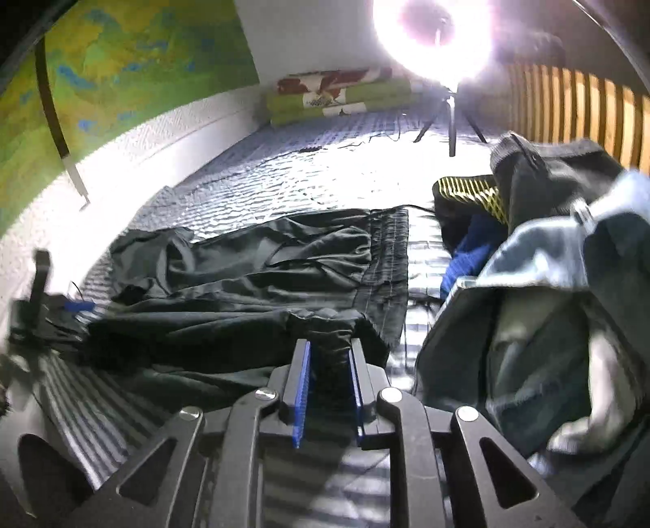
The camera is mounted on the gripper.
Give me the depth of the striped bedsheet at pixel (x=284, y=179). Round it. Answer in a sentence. The depth is 53 cm.
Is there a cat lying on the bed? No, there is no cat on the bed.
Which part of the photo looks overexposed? The area around the glowing ring light at the top is overexposed.
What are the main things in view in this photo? Gripper jaws, clothes, a bed, a ring light, folded fabric, a painting
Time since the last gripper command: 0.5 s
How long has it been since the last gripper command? It has been 0.5 s since the last gripper command.
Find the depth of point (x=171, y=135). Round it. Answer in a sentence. It's 83 cm away.
